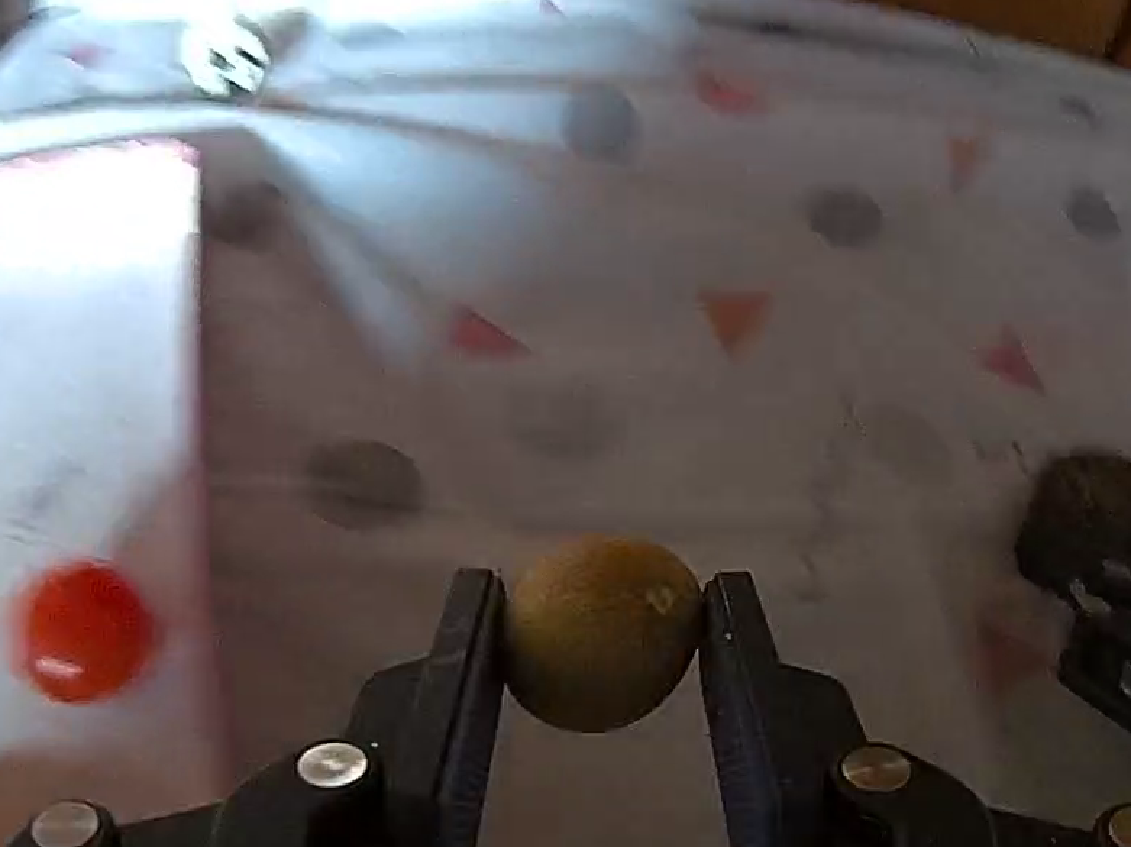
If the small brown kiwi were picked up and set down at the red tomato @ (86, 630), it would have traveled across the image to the left.
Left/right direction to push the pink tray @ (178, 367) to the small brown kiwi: right.
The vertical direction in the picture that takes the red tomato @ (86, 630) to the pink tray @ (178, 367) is up.
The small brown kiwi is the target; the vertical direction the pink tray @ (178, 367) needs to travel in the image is down.
